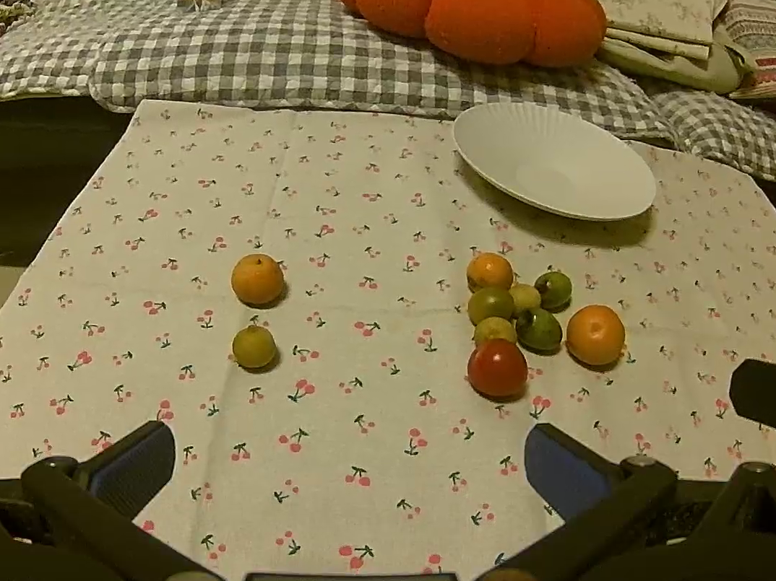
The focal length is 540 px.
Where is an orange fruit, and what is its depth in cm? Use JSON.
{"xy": [256, 278], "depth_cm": 35.9}
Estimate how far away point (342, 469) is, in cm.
28.7
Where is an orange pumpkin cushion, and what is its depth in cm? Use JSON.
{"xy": [473, 4], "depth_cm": 52.5}
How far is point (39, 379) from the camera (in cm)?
31.0
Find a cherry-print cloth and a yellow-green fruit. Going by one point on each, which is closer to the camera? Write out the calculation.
Cherry-print cloth: pixel (358, 221), depth ≈ 44.6 cm
Yellow-green fruit: pixel (253, 347), depth ≈ 32.5 cm
Compare the depths: 32.5 < 44.6
Closer to the camera: yellow-green fruit
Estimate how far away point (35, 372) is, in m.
0.313
